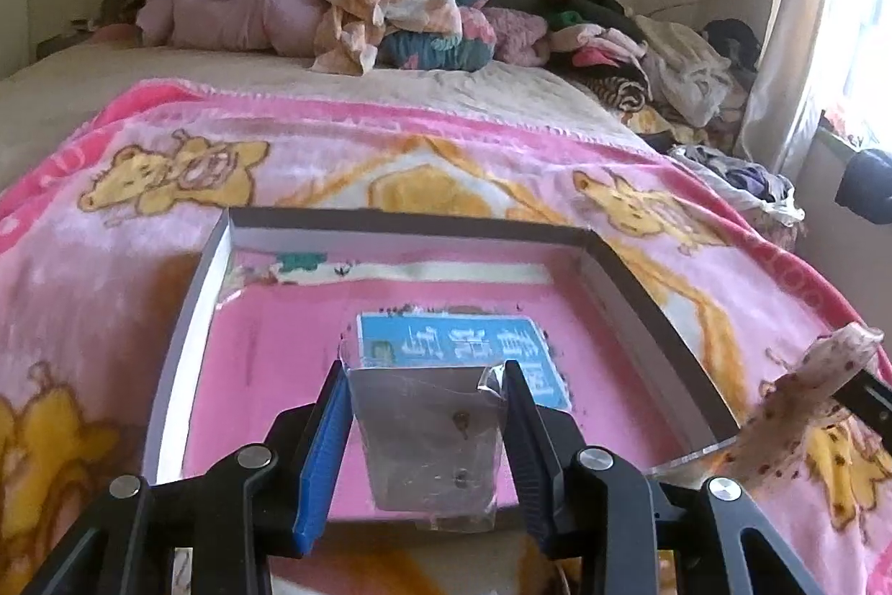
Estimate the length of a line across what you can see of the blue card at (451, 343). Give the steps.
True span ≈ 12.9 cm
Edges: (357, 323), (554, 366)
Span in pixels = √((554 − 357)² + (366 − 323)²) = 202 px
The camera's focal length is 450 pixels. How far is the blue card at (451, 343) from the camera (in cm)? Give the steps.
Distance from the camera = focal length × true span / span in pixels = 450 × 12.9 / 202 = 28.7 cm
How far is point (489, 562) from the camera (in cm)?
16.4
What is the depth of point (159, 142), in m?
0.462
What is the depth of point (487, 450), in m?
0.110
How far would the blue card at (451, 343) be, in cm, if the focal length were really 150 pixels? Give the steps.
Distance from the camera = focal length × true span / span in pixels = 150 × 12.9 / 202 = 9.6 cm
